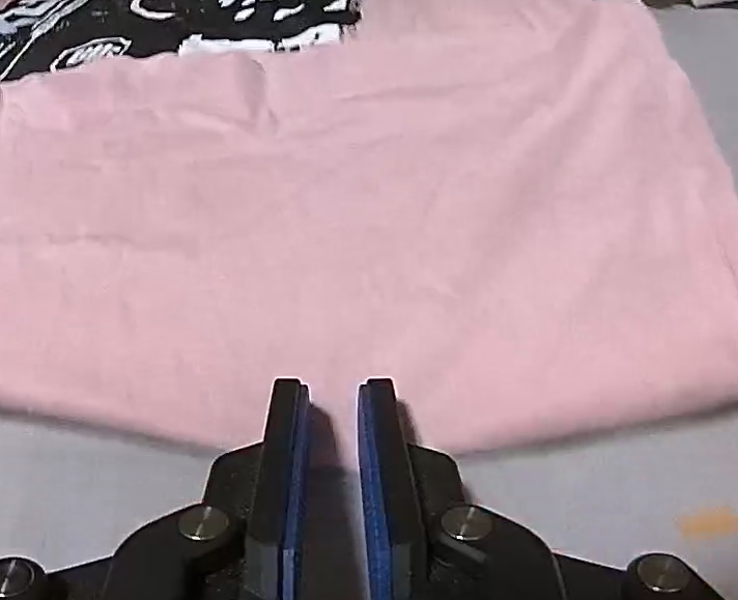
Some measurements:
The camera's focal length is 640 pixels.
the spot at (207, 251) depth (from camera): 15.2 cm
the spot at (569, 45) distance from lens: 19.5 cm
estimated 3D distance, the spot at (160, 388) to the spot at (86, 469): 2.4 cm
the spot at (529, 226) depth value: 14.6 cm
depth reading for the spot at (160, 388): 12.9 cm
